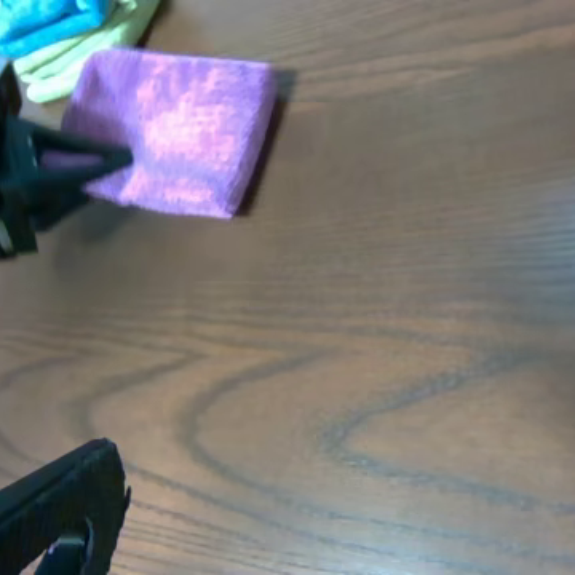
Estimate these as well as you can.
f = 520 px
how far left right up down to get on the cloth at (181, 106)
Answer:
Left: 129mm, up: 35mm
